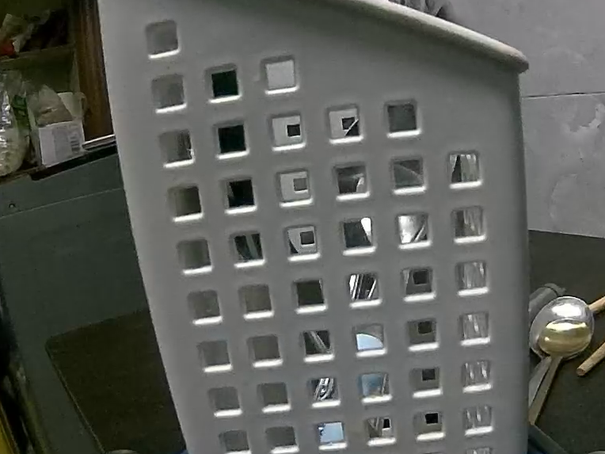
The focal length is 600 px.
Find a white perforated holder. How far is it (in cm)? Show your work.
Pixel: (325, 249)
Endpoints: (140, 269), (527, 267)
Apparent size = √((527 - 140)² + (269 - 267)²) = 387 px
Actual size ≈ 6.8 cm
Distance = focal length × actual size / apparent size = 600 × 6.8 / 387 = 10.5 cm
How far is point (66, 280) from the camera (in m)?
1.003
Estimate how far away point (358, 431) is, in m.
0.109
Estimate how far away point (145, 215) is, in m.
0.098
